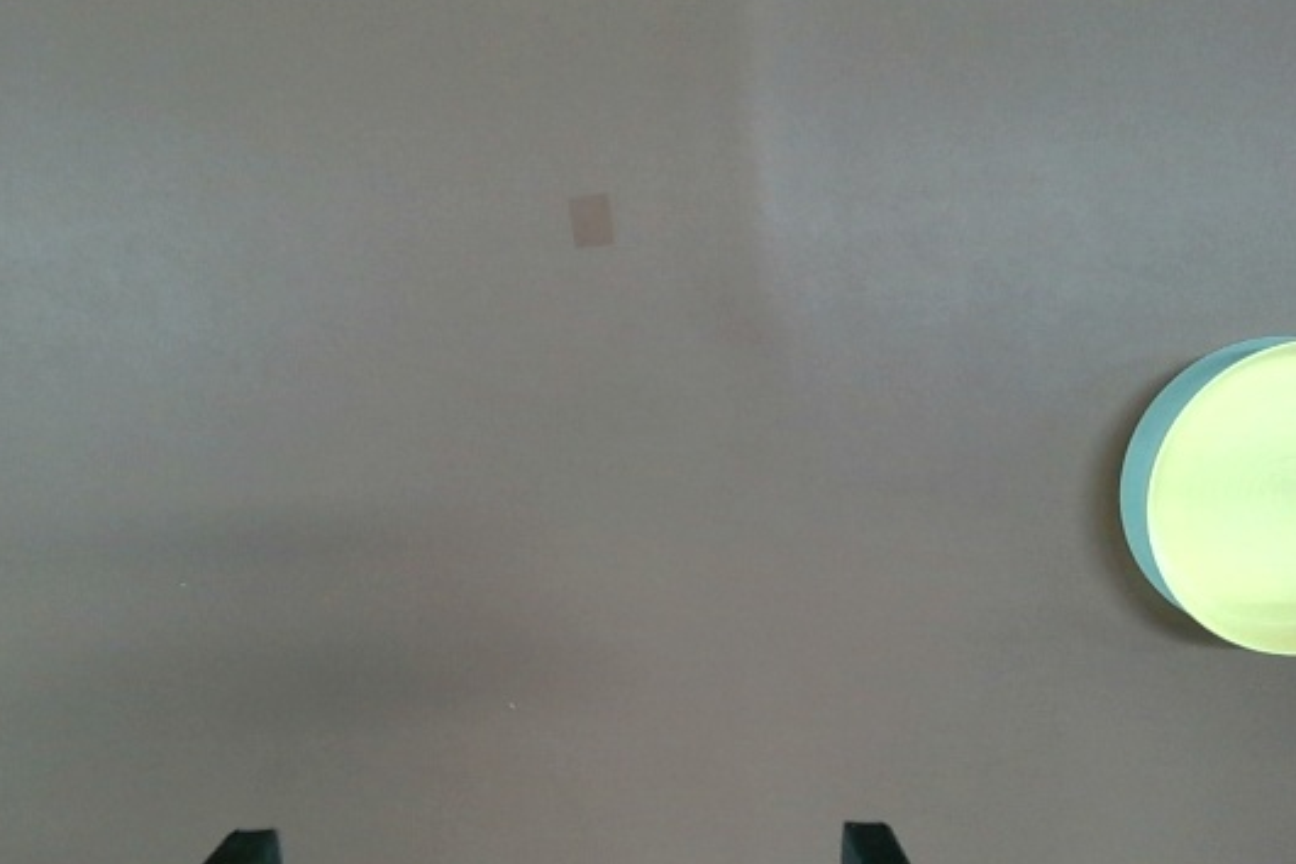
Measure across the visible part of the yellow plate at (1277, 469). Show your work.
Actual size: about 18.3 cm
Edges: (1272, 347), (1272, 652)
Size in pixels = 652 - 347 = 305 px
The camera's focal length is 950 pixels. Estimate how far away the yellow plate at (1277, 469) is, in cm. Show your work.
Depth = focal length * actual size / size in pixels = 950 * 18.3 / 305 = 57.0 cm
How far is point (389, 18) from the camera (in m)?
0.548
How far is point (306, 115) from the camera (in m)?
0.557
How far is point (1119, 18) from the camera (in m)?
0.539
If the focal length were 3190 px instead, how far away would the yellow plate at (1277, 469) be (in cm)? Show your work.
Depth = focal length * actual size / size in pixels = 3190 * 18.3 / 305 = 191.4 cm
